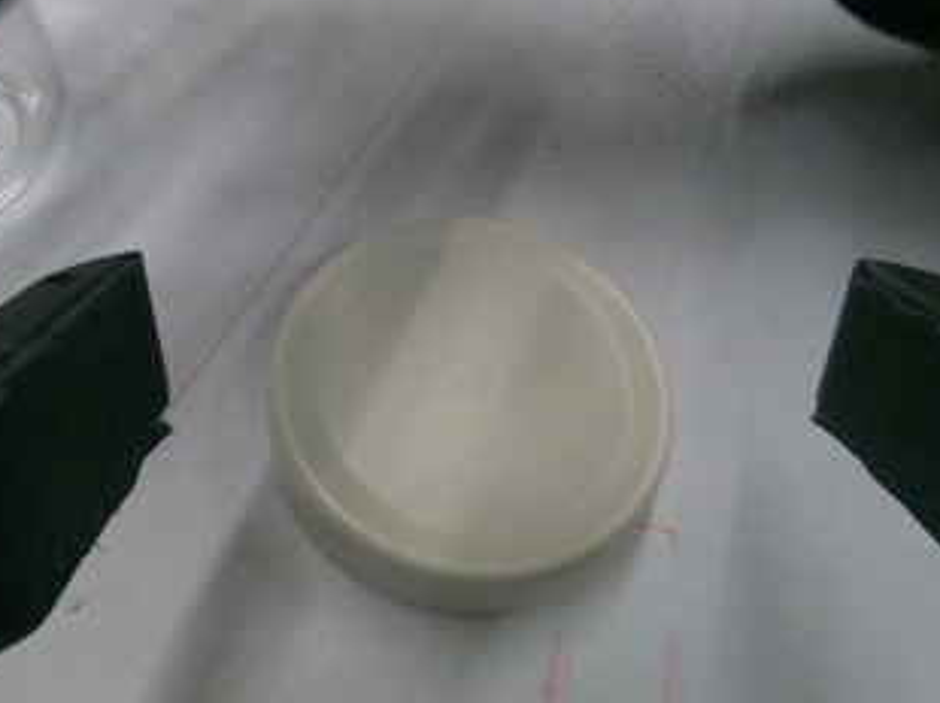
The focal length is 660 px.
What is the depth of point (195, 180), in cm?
17.1
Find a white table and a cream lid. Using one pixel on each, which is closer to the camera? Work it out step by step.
White table: at (777, 159), depth ≈ 20.9 cm
Cream lid: at (468, 410), depth ≈ 12.7 cm
Compare the depths: 12.7 < 20.9
Answer: cream lid
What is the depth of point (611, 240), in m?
0.180
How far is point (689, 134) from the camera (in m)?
0.210
